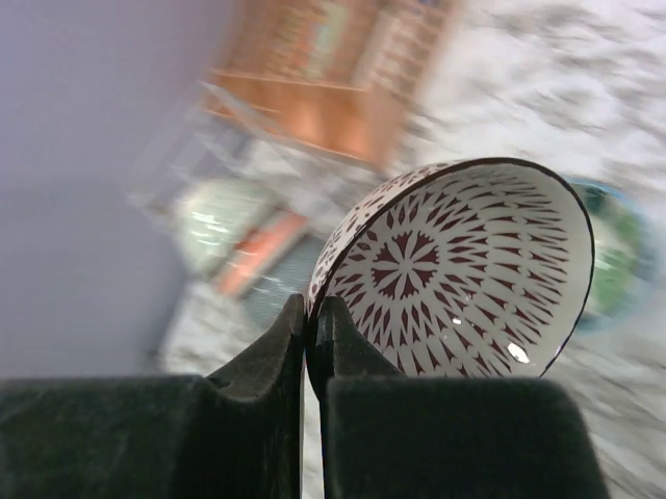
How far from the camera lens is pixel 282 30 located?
608 mm

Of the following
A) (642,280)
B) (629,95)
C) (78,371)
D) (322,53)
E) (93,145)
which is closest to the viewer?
(642,280)

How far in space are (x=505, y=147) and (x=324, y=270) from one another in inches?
13.98

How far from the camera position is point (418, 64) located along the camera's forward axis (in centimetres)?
47.5

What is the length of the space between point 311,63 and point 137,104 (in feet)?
0.841

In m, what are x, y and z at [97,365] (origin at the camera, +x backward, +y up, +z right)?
(-0.669, -0.188, -0.392)

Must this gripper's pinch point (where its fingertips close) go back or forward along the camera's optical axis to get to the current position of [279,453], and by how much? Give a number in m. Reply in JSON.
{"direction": "back", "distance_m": 0.092}

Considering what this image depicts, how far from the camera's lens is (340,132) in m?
0.536

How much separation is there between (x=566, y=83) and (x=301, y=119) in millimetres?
332

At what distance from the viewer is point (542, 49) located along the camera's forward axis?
16.37 inches

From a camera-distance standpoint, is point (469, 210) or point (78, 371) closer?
point (469, 210)

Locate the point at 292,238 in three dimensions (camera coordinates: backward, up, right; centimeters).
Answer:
(-36.2, 1.1, -3.7)

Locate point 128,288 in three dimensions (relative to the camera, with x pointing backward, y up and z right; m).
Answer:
(-0.661, -0.060, -0.335)

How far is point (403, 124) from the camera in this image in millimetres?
493

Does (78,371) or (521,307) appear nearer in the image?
(521,307)

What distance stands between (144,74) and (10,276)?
330 mm

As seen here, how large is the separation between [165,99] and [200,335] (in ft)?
1.205

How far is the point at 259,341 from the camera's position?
99 mm

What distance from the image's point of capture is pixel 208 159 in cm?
68.3

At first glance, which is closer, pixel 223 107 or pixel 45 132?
pixel 45 132

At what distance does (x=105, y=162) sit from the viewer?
0.576 m

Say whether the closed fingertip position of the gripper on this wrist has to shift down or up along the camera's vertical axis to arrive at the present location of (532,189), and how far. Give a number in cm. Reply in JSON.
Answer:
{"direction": "up", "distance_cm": 4.2}

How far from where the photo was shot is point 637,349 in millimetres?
313

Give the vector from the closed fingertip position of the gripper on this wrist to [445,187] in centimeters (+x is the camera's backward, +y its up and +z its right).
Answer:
(-1.2, 4.3, 5.0)

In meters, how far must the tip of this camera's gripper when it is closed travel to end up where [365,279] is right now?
0.032

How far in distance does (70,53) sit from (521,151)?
0.548 metres

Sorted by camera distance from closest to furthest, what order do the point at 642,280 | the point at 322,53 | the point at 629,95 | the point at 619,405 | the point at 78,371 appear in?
the point at 642,280 < the point at 619,405 < the point at 629,95 < the point at 322,53 < the point at 78,371
